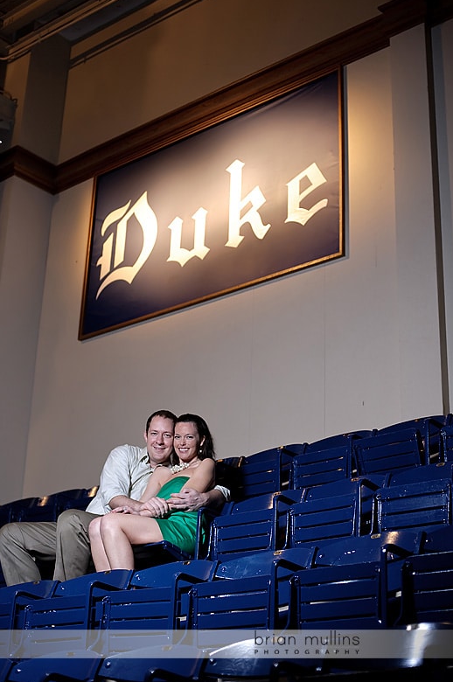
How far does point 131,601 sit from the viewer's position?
10.8 ft

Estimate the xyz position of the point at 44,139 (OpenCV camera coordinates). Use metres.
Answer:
(-1.88, -2.07, 8.60)

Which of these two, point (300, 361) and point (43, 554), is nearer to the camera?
point (43, 554)

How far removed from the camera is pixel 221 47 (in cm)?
763

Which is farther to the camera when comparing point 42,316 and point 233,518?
point 42,316

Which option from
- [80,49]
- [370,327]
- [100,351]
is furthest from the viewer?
[80,49]

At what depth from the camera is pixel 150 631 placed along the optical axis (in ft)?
10.0

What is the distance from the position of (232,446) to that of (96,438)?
1491 mm

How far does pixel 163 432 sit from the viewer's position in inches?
189

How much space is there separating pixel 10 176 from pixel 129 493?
4.62 m

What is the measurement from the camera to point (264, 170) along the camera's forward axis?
679 centimetres

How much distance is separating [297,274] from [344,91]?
1517mm

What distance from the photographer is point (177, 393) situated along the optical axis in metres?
6.80

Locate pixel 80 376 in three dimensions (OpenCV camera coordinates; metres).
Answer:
(-1.32, 0.32, 7.57)

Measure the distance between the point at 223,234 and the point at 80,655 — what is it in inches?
180

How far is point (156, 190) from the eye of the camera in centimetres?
758

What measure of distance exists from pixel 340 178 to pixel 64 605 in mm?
3900

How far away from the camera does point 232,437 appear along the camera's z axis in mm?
6317

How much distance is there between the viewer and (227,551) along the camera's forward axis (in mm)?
3894

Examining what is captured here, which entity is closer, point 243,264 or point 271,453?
point 271,453

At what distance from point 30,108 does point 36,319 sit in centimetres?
223

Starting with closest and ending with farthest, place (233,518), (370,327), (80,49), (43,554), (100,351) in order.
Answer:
(233,518) < (43,554) < (370,327) < (100,351) < (80,49)

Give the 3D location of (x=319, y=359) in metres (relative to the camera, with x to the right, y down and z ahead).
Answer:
(0.67, 0.14, 6.01)
